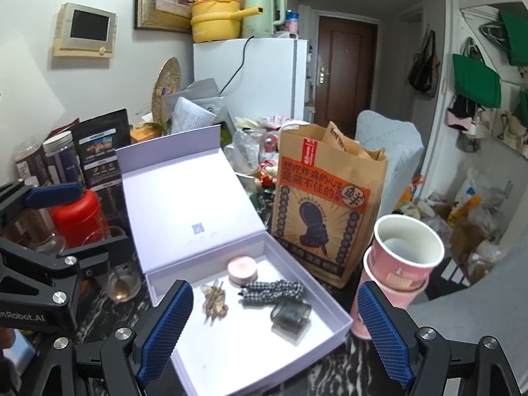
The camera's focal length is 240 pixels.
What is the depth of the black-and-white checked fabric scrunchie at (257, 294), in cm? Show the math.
Real span ≈ 9.8 cm
Edge pixels: (240, 294), (304, 290)
Span in pixels = √((304 − 240)² + (294 − 290)²) = 64 px
Distance from the camera = focal length × real span ÷ span in pixels = 240 × 9.8 ÷ 64 = 36.8 cm
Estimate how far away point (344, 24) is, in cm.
276.4
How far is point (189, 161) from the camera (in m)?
0.475
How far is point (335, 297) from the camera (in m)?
0.387
